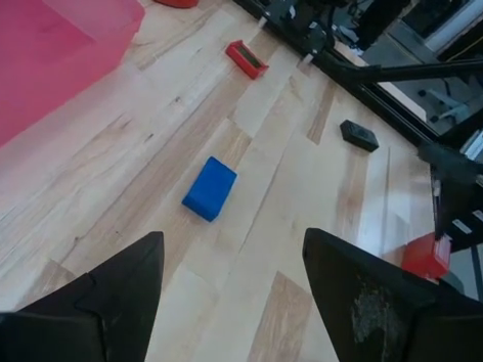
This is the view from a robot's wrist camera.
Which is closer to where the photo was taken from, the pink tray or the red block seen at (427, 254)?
The pink tray.
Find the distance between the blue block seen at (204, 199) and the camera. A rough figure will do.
12in.
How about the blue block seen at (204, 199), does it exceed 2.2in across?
No.
